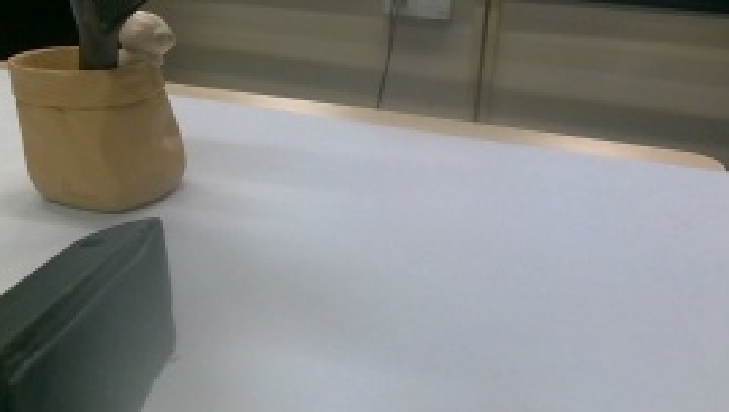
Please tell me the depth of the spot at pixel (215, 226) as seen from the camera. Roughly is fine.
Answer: 13 in
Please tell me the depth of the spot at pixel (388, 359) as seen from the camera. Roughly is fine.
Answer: 9 in
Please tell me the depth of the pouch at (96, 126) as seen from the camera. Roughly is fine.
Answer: 12 in
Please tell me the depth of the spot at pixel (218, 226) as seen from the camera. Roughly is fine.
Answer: 13 in
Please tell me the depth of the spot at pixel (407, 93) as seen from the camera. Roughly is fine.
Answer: 64 in
